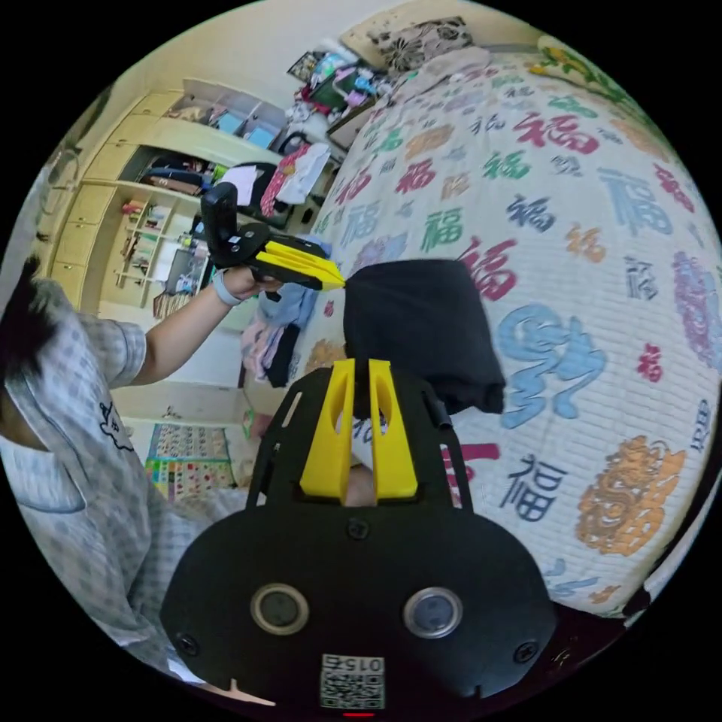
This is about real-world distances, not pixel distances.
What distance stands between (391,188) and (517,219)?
1.193 ft

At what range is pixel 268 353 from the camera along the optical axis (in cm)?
64.3

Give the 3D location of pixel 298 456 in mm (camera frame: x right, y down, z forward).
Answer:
(-22, 31, 68)

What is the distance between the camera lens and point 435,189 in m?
0.340

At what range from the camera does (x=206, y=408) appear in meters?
1.990

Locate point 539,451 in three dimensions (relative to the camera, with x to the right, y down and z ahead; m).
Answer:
(0.213, 0.102, 0.188)

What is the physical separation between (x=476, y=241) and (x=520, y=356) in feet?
0.639

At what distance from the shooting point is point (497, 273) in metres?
0.251

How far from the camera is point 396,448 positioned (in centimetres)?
7.1

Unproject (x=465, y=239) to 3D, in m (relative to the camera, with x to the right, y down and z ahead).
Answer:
(0.171, -0.210, 0.291)

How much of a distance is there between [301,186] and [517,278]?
4.069 feet

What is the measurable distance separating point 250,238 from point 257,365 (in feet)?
1.617

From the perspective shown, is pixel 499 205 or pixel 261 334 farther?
pixel 261 334

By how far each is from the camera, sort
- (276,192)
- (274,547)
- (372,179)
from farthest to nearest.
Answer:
1. (276,192)
2. (372,179)
3. (274,547)

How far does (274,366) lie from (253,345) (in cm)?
13.3

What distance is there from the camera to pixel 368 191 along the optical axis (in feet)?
1.665

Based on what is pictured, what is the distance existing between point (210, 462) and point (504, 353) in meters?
1.913

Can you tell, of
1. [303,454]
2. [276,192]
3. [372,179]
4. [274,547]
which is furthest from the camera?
[276,192]

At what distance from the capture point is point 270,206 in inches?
40.99

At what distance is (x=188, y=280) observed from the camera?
5.165 ft

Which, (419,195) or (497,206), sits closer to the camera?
(497,206)

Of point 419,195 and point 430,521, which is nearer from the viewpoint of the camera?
point 430,521

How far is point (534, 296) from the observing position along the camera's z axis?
0.699 feet
